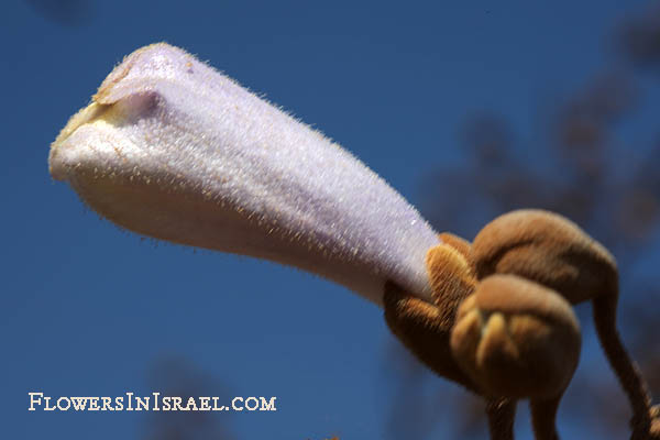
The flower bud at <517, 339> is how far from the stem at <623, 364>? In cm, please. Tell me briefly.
Best guess: 2.3 centimetres.

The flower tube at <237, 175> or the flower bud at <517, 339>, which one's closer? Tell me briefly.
The flower bud is closer to the camera.

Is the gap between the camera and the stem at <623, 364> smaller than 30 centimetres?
Yes

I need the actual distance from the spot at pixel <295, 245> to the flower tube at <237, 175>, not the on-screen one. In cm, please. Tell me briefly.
The distance is about 1.0 centimetres.

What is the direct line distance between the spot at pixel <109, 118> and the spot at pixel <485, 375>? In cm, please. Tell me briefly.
Around 5.3 centimetres.

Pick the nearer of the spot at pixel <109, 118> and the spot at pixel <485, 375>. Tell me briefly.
It's the spot at pixel <485, 375>.

